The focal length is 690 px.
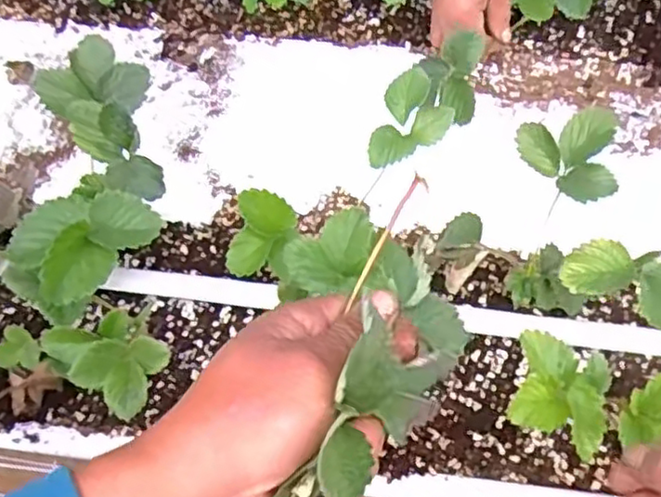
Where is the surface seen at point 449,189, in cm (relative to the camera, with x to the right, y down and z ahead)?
(11.2, -5.6, 64.6)

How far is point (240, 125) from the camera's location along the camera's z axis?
0.685 m

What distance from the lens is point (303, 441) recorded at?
0.276 meters

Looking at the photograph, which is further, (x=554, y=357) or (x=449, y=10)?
(x=449, y=10)

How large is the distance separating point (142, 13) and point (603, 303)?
56.0 cm

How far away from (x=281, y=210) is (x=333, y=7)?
325 mm

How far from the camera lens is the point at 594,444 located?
38.7 cm

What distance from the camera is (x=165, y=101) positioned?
2.297ft

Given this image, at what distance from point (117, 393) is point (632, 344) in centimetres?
37.6

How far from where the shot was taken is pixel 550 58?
0.699 meters

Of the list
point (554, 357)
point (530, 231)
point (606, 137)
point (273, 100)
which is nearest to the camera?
point (554, 357)

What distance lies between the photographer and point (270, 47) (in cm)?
73.0

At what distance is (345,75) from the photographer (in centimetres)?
70.0

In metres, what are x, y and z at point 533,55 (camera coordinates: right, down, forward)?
(0.207, -0.197, 0.701)

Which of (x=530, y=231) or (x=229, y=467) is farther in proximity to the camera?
(x=530, y=231)

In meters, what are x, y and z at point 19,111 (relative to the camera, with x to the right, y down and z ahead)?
(-0.318, -0.140, 0.708)

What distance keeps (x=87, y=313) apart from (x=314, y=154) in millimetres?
253

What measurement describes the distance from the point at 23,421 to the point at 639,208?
1.747ft

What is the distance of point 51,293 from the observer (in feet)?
1.461

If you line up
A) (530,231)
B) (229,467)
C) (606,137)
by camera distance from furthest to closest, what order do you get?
1. (530,231)
2. (606,137)
3. (229,467)

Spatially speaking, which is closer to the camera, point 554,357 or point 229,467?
point 229,467

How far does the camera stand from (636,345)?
0.521 metres

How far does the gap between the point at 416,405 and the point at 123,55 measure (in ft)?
1.813
